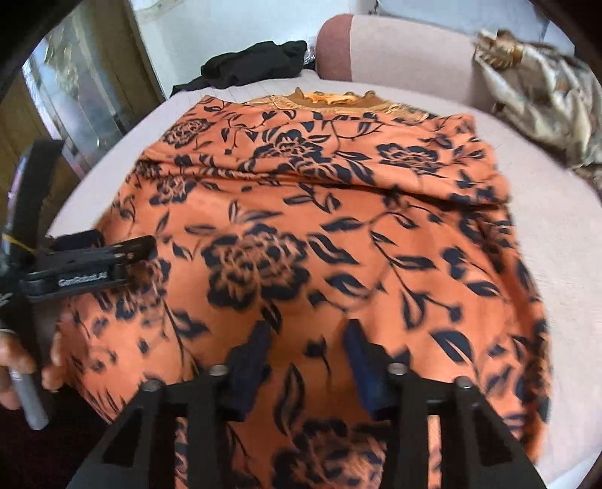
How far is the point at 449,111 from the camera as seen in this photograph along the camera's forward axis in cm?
30.1

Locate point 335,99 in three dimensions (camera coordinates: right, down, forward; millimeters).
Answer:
(47, -248, 287)

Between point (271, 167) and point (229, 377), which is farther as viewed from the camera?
point (271, 167)

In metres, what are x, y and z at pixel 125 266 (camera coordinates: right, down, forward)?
(-0.137, 0.003, 0.140)

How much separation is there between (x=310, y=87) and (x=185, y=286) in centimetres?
46.2

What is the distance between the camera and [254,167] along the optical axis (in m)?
0.189

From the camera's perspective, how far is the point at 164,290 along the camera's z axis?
14.0 cm

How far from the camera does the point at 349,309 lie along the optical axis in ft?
0.396

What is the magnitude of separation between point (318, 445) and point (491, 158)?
0.883 ft

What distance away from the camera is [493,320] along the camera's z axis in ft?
0.330

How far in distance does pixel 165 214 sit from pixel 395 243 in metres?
0.192

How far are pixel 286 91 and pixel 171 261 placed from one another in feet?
1.376

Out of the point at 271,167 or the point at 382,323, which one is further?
the point at 271,167

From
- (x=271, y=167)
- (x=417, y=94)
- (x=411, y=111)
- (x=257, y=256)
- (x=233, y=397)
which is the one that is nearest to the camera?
(x=233, y=397)

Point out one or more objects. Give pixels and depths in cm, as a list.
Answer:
- gold-trimmed neckline [331, 98]: 29.1 cm

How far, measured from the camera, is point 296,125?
0.215 metres

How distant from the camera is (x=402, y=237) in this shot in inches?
5.66

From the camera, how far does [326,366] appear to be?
0.346 ft
